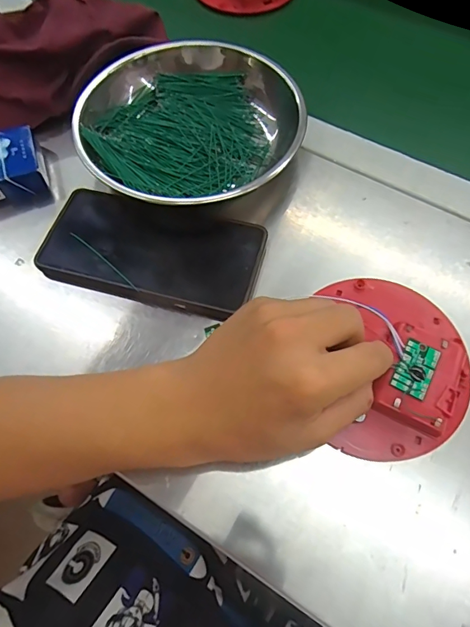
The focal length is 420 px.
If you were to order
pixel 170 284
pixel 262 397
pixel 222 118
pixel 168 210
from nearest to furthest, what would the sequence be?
1. pixel 262 397
2. pixel 170 284
3. pixel 168 210
4. pixel 222 118

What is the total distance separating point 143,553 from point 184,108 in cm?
39.4

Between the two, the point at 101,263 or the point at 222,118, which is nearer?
the point at 101,263

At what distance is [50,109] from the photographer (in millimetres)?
389

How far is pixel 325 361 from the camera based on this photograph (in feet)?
0.677

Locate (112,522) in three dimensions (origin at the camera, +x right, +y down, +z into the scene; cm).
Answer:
(-10.9, 18.5, 39.0)

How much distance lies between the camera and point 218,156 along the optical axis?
0.352m

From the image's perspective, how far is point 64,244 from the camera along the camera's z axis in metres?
0.322

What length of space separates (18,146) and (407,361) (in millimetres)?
346

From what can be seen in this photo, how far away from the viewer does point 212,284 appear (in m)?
0.301

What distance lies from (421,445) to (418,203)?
193 mm

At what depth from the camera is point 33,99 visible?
37.7cm

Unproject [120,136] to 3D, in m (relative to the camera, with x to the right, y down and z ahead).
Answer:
(-0.098, -0.152, 0.355)

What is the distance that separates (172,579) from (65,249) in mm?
283

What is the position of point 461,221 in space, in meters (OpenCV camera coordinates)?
(0.183, -0.075, 0.335)

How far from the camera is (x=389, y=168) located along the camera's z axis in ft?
1.189

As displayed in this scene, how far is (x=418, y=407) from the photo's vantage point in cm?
25.7

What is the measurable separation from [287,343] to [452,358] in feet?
0.427

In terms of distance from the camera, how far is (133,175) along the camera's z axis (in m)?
0.334

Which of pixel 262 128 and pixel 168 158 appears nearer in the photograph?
pixel 168 158

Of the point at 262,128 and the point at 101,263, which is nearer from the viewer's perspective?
the point at 101,263

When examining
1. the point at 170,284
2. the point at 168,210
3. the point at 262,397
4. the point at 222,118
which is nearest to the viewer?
the point at 262,397

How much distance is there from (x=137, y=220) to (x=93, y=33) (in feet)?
0.637
